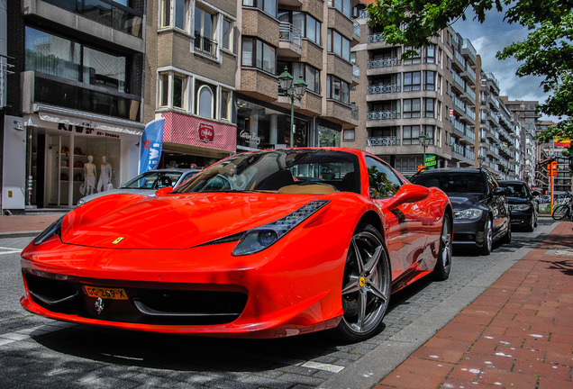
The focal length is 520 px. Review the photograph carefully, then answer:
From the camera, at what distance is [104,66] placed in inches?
779

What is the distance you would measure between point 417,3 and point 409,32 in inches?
27.6

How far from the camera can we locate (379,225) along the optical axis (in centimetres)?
377

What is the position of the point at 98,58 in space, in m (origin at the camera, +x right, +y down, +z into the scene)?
(-7.01, -5.09, 19.53)

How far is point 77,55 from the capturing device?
60.9ft

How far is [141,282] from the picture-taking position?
2.62 meters

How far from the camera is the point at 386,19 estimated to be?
10945 mm

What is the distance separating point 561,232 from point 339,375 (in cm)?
1407

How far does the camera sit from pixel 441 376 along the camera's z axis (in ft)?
8.95

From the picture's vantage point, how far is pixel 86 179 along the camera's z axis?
2006cm

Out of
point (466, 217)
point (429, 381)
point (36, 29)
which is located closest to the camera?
point (429, 381)

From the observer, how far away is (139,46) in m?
20.7

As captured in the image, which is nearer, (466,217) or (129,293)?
(129,293)

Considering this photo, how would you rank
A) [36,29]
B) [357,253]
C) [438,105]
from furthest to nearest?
[438,105] → [36,29] → [357,253]

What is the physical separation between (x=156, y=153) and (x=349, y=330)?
1884 cm

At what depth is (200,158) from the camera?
79.8ft

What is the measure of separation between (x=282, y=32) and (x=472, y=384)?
2713 cm

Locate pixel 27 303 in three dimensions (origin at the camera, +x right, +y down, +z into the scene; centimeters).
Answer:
(-153, 65, 310)

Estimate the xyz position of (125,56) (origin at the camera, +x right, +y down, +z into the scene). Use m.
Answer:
(-6.40, -5.50, 20.83)

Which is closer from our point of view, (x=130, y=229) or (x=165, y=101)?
(x=130, y=229)

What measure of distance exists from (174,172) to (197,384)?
1005 cm

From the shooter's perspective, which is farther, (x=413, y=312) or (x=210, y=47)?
(x=210, y=47)

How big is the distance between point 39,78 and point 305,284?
55.9 ft
